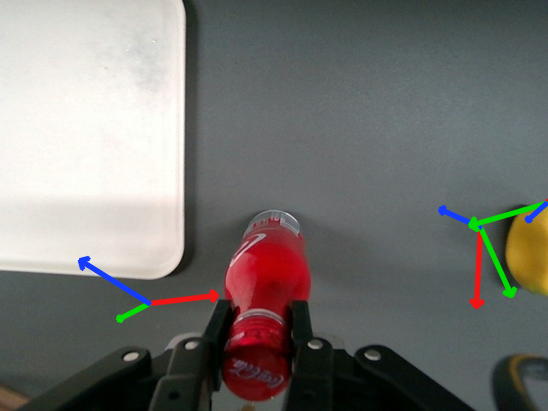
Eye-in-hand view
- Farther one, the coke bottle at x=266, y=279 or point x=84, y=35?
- Point x=84, y=35
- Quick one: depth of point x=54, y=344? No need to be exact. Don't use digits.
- Thirty-four centimetres
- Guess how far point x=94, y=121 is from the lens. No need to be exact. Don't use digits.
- Thirty centimetres
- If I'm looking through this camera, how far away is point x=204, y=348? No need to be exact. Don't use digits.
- Eleven centimetres
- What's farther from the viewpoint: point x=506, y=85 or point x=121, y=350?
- Point x=506, y=85
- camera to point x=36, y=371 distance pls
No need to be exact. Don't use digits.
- Thirty-five centimetres
